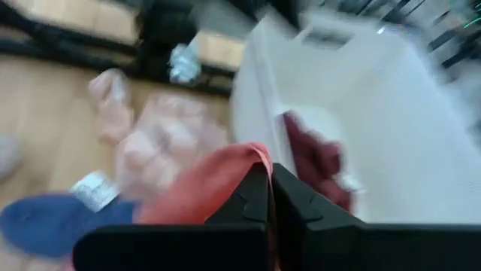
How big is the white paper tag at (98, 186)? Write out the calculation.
Physical size: about 4.3 cm
Endpoints: (83, 202), (107, 178)
Apparent size = sqrt((107 - 83)^2 + (202 - 178)^2) = 34 px
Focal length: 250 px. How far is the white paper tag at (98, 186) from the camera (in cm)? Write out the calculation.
Distance from the camera = focal length * physical size / apparent size = 250 * 4.3 / 34 = 31.6 cm
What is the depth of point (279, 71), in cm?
46.0
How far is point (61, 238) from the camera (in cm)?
27.2
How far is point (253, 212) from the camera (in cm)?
6.4
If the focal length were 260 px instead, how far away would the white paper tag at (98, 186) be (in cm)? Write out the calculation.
Distance from the camera = focal length * physical size / apparent size = 260 * 4.3 / 34 = 32.9 cm
